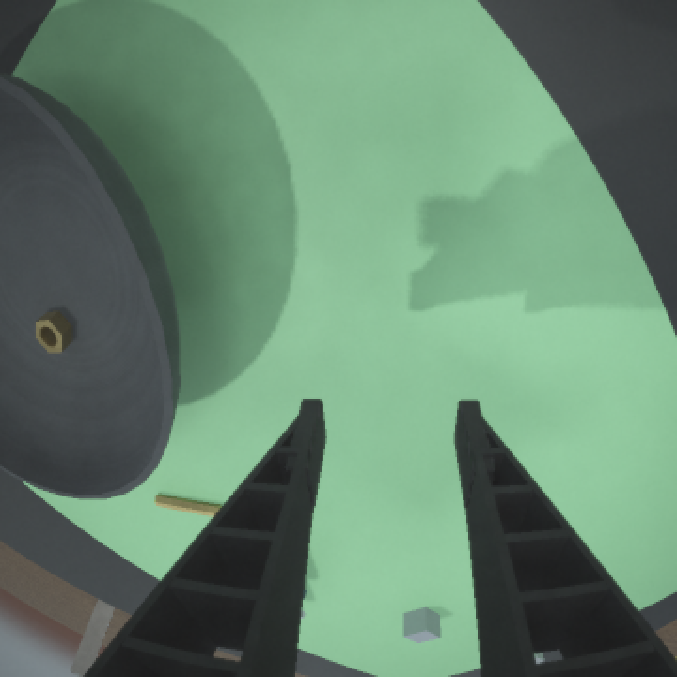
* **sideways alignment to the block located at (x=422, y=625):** right by 24mm
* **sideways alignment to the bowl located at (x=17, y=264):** left by 163mm
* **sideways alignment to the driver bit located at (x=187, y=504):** left by 113mm
